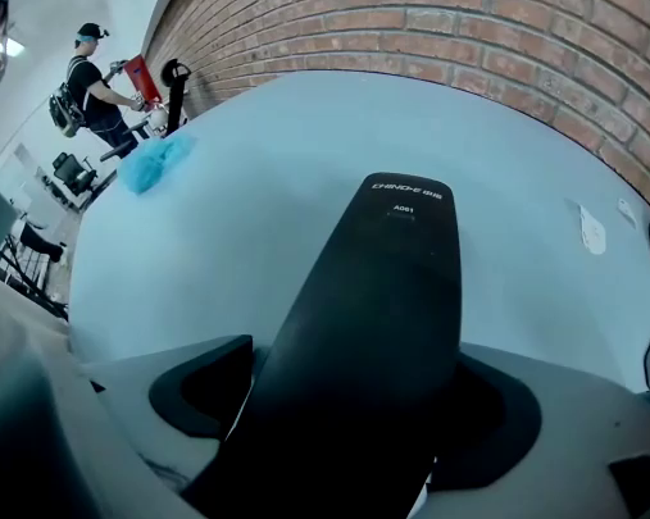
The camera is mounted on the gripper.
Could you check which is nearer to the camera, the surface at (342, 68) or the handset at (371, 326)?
handset at (371, 326)

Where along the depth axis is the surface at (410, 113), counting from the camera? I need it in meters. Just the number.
0.227

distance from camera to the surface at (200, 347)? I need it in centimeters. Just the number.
9.2

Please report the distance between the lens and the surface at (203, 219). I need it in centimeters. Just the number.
17.7

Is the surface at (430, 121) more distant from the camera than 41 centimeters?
nope

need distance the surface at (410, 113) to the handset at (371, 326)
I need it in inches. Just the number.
11.9

